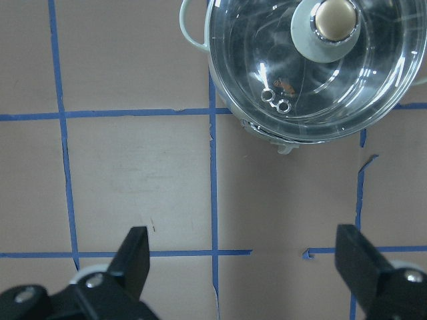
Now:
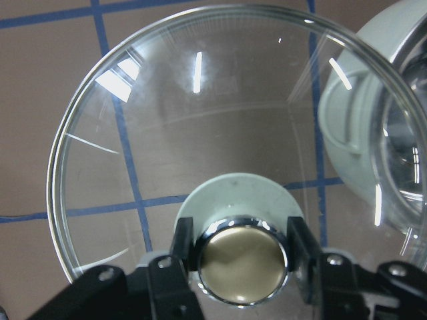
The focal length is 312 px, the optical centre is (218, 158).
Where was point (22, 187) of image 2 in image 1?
out of view
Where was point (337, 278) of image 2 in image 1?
on the gripper
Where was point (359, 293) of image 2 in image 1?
on the gripper
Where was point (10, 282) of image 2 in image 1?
out of view
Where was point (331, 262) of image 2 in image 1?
on the gripper
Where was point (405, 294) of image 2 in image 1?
on the gripper
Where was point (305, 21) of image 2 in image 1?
out of view
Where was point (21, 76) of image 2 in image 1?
out of view
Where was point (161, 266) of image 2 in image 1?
on the gripper
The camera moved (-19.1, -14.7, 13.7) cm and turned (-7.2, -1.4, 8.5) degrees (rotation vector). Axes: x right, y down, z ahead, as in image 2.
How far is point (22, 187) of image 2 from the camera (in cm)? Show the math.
Match in image 1: out of view, so can't triangulate
Estimated depth ≈ 39.7 cm
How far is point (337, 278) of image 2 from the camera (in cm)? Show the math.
Match in image 1: it moves with the camera, so can't triangulate
Estimated depth ≈ 9.9 cm
